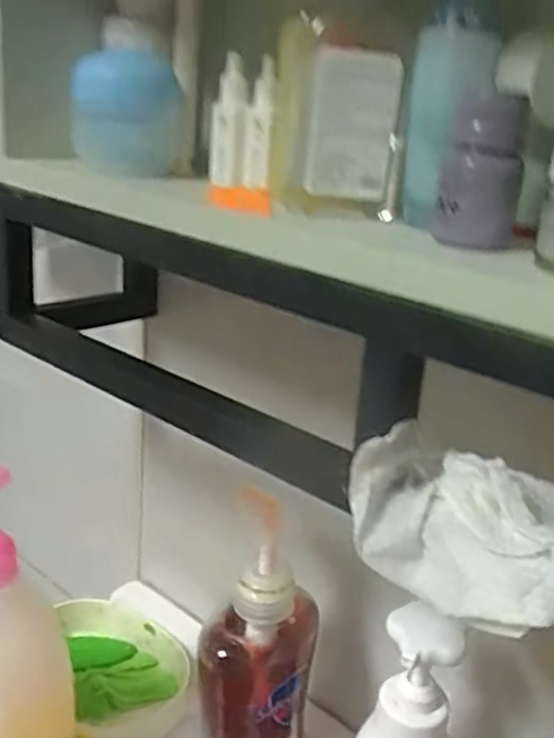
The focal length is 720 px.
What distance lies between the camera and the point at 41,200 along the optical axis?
1.408 feet

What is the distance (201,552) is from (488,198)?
21.19 inches

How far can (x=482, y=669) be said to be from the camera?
0.425 meters

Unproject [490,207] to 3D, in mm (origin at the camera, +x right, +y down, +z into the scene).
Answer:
(89, -67, 297)

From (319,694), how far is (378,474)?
1.064 ft

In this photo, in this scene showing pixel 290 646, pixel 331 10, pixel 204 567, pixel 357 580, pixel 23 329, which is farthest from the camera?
pixel 204 567

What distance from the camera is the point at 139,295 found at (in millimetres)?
547

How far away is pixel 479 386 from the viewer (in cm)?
39.3

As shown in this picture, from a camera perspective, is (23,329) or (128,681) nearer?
(23,329)

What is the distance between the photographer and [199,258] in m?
0.342

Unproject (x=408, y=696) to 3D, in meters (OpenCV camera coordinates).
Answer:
(0.068, 0.169, 0.372)

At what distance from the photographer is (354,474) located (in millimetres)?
288

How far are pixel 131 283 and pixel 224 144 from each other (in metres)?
0.161

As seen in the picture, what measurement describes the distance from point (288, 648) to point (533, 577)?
203mm

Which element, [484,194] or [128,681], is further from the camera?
[128,681]

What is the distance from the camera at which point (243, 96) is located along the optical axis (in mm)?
408

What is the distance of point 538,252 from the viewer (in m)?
0.277

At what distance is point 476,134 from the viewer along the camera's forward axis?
0.287 metres

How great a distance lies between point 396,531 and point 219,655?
0.592 ft

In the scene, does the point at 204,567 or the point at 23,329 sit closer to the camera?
the point at 23,329

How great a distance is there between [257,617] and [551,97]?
1.021 feet

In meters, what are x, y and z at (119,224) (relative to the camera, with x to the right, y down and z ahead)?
(-0.083, -0.077, 0.390)

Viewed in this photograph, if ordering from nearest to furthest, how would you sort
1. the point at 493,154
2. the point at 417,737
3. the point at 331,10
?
the point at 493,154 < the point at 331,10 < the point at 417,737
